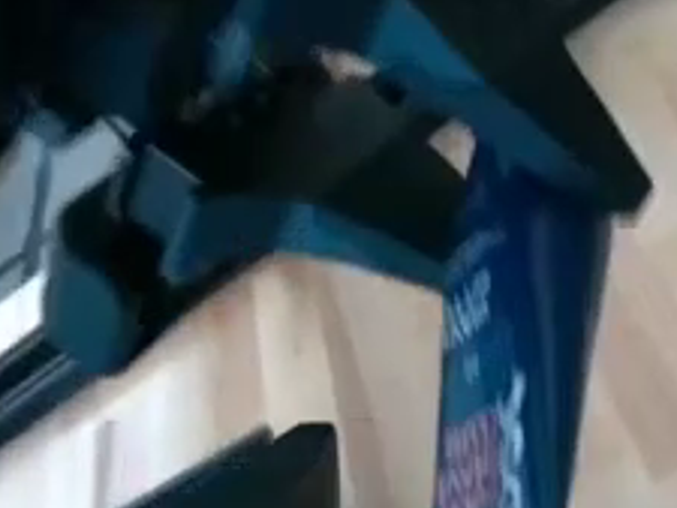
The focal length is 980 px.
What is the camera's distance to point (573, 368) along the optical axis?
5.73 inches

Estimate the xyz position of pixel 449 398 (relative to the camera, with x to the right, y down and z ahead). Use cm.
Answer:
(1.8, 2.3, 15.6)

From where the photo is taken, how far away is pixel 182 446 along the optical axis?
0.576 metres

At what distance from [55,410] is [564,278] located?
0.595 m

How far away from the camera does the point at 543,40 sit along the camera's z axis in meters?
0.173

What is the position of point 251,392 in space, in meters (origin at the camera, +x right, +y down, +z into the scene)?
(-0.047, 0.079, 0.566)

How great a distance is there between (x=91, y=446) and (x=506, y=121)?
52.8 cm

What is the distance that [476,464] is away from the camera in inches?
5.71

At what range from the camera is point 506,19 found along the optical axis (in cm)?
17.0

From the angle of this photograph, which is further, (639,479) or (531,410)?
(639,479)

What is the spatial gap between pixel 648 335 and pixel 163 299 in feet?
0.804

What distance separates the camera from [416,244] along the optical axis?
0.639 ft

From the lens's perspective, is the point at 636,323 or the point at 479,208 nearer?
the point at 479,208

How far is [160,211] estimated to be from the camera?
202mm

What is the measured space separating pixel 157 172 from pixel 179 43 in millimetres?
26

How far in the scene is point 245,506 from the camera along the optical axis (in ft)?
0.277

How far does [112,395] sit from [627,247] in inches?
14.37

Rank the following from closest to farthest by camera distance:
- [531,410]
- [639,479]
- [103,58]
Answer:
[531,410], [103,58], [639,479]

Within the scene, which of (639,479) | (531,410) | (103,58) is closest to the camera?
(531,410)

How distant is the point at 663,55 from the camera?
514 millimetres

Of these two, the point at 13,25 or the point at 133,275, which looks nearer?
the point at 13,25

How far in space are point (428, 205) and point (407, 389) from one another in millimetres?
293

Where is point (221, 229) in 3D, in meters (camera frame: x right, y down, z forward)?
(-0.022, -0.005, 0.198)
